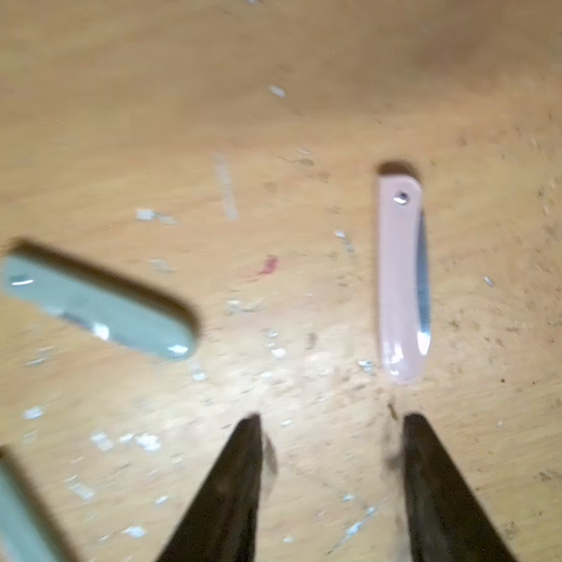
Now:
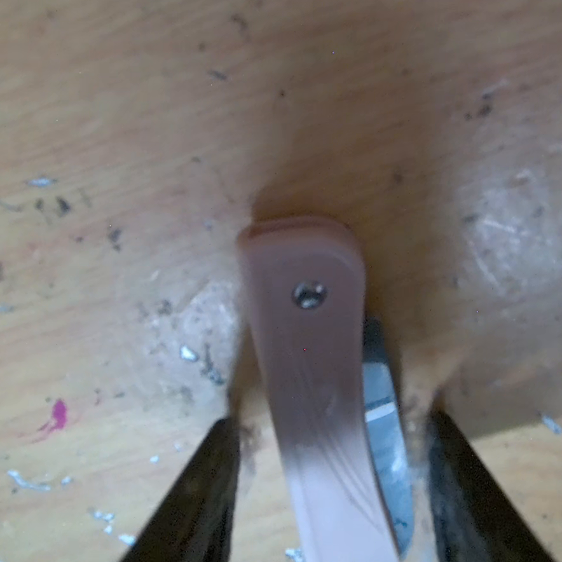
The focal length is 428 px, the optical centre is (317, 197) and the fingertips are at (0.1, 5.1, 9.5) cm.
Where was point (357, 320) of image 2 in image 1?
[417, 211]
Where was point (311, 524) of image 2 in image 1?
[387, 317]
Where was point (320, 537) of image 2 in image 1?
[391, 324]
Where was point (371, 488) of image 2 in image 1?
[414, 290]
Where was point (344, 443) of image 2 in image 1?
[405, 269]
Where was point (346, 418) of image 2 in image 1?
[407, 253]
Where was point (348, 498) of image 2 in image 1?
[403, 301]
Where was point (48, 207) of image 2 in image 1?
[303, 162]
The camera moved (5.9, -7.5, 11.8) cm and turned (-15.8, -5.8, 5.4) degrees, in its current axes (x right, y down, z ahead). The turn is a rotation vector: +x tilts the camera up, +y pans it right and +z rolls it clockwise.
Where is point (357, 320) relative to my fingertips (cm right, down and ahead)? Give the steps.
Same point in image 1: (417, 211)
Lens distortion: small
Corrected for the turn = (417, 211) rotated by (15.8, 5.8, -5.4) degrees = (464, 77)
Disparity in y = 77 - 320 = -243 px
Pixels from centre = 77 - 197 = -120 px
Depth = (focal length · move down - pixels from centre · move ahead) / disparity = (428 · (-7.5) - (-120) · 11.8) / (-243) = (-3210 - (-1416)) / (-243) = -1794 / (-243) = 7.4 cm
Right of the camera = (x - centre x) · depth / focal length = (357 - 317) · 7.4 / 428 = 0.7 cm
Down from the camera = (y - centre y) · depth / focal length = (320 - 197) · 7.4 / 428 = 2.1 cm
Offset = (right, down, depth) - fingertips = (0.7, 2.1, 7.4) - (0.1, 5.1, 9.5) = (0.6, -3.0, -2.1) cm
Would closing now pinch that exact spot? no
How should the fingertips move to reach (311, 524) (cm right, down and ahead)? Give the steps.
Same point in image 1: (387, 317)
Lens distortion: small
Corrected for the turn = (387, 317) rotated by (15.8, 5.8, -5.4) degrees = (435, 188)
Disparity in y = 188 - 524 = -336 px
Pixels from centre = 188 - 197 = -9 px
Depth = (focal length · move down - pixels from centre · move ahead) / disparity = (428 · (-7.5) - (-9) · 11.8) / (-336) = (-3210 - (-106.2)) / (-336) = -3103.8 / (-336) = 9.2 cm
Right of the camera ≈ -0.1 cm
Down from the camera ≈ 6.6 cm
Offset = (right, down, depth) - fingertips = (-0.1, 6.6, 9.2) - (0.1, 5.1, 9.5) = (-0.2, 1.5, -0.3) cm
Would closing now pinch that exact spot? maybe
